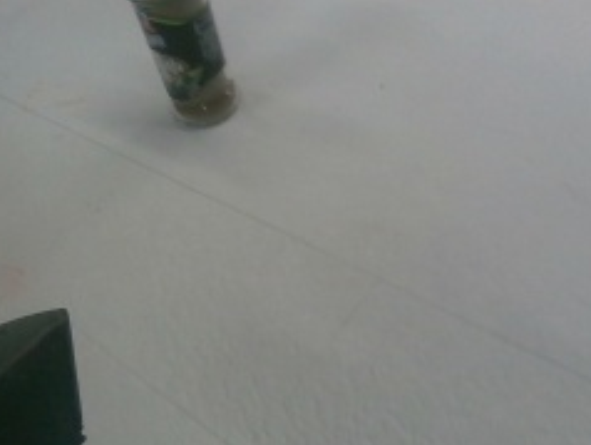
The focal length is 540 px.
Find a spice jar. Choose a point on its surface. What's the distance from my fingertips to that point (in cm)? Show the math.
Where the fingertips would meet: at (336, 337), depth ~ 11.2 cm
Spice jar: at (202, 75), depth ~ 28.5 cm
Forward = object depth - fingertip depth = 28.5 - 11.2 = 17.3 cm
Right of the fingertips ~ -5.7 cm
Down from the fingertips ~ -12.6 cm
Distance = sqrt(forward**2 + right**2 + down**2) = sqrt(17.3**2 + (-5.7)**2 + (-12.6)**2) = 22.1 cm
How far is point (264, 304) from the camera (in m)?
0.23
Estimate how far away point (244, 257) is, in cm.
25.2
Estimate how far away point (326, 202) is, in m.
0.26
